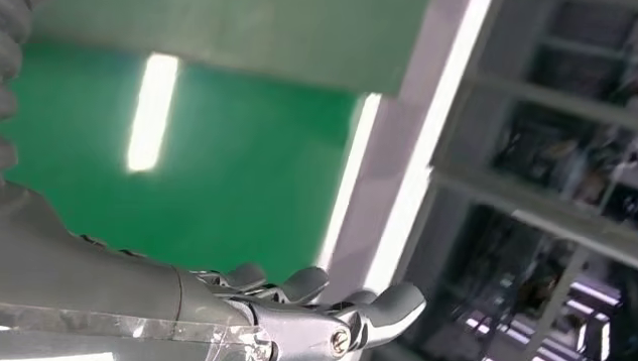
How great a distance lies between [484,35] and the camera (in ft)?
7.690

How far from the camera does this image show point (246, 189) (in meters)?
0.539

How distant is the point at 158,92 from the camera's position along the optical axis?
391 millimetres

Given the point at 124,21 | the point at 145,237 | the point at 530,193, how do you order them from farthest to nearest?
the point at 530,193 > the point at 145,237 > the point at 124,21

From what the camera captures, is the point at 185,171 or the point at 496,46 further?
the point at 496,46

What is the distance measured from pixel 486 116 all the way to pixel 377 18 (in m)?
2.087

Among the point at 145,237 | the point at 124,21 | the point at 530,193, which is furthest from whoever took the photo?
the point at 530,193

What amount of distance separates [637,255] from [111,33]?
2.369 metres

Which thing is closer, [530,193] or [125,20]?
[125,20]

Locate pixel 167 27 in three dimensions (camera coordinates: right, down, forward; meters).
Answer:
(-0.114, -0.115, 0.327)

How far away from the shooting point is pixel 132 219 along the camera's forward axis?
1.382ft

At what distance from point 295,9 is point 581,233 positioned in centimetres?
217.3

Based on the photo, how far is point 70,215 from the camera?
0.369m

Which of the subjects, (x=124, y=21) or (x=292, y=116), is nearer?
(x=124, y=21)

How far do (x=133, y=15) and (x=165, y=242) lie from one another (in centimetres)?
24.9

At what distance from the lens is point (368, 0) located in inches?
19.65

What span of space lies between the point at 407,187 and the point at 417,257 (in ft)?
1.556

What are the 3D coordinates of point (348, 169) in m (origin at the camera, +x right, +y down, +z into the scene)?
(0.047, -0.017, 0.718)

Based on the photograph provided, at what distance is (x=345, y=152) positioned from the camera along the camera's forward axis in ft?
2.256

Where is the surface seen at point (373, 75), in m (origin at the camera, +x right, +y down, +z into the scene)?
(0.070, -0.136, 0.569)

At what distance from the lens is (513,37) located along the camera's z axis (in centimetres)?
231.1

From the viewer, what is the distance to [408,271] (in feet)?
8.800

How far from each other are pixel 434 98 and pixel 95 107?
212.6 cm
